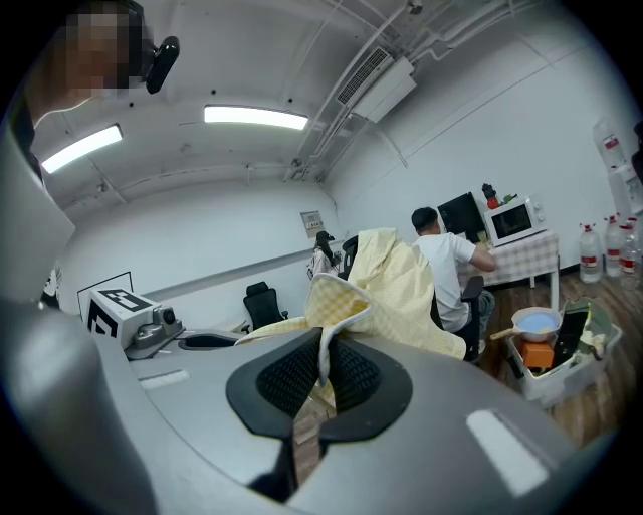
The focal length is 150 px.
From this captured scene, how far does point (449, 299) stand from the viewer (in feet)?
2.255

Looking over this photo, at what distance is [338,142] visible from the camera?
2716mm

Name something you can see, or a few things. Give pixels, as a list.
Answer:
- garment [402,286]

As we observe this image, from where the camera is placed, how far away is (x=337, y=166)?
305.5cm

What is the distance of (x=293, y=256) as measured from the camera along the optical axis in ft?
9.187

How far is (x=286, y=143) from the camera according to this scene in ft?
7.823

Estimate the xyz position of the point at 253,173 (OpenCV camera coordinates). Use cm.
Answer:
(-134.8, -153.9, 259.4)

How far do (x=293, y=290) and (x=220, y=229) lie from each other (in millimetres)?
1641

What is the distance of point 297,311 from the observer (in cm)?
260.6

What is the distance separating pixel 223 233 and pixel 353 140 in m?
2.881

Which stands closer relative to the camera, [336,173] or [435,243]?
[435,243]

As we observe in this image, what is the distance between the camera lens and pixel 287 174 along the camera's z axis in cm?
281.9

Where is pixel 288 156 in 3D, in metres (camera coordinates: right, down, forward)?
(-0.695, -1.944, 2.718)

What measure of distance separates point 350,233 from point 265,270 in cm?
190.0

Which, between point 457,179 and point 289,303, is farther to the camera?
point 289,303

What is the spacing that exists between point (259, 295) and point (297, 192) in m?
2.188

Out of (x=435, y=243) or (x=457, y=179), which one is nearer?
(x=435, y=243)

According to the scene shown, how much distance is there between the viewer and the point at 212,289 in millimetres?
2042
